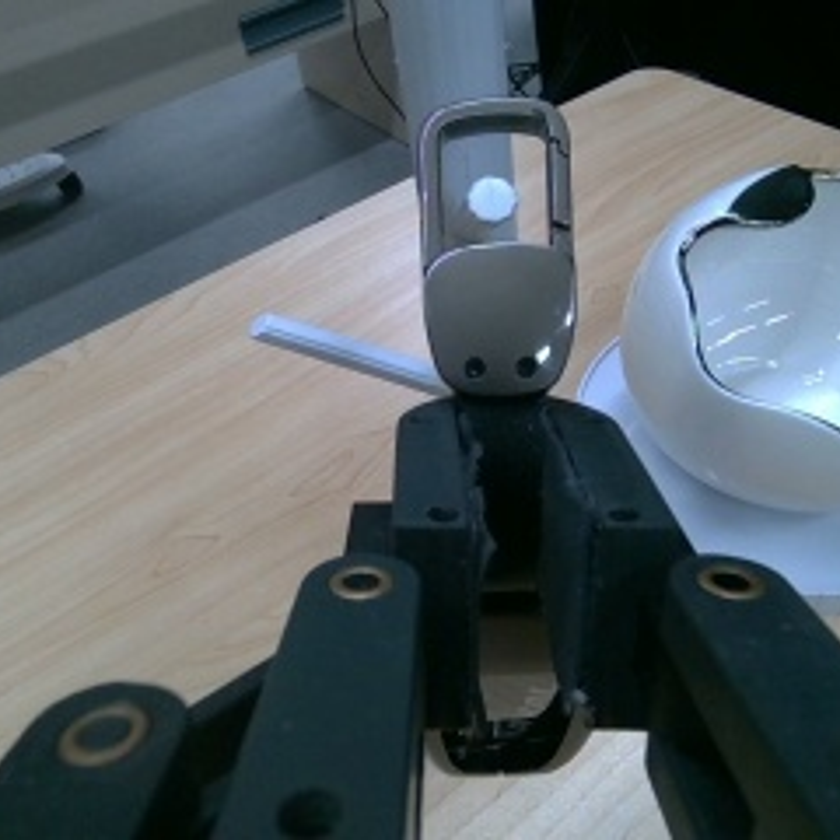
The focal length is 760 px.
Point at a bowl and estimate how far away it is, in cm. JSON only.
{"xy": [813, 341], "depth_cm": 32.8}
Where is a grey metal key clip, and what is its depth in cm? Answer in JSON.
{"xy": [498, 285], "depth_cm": 10.9}
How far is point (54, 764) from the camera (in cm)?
5.4
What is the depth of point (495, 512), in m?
0.112
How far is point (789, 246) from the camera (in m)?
0.311
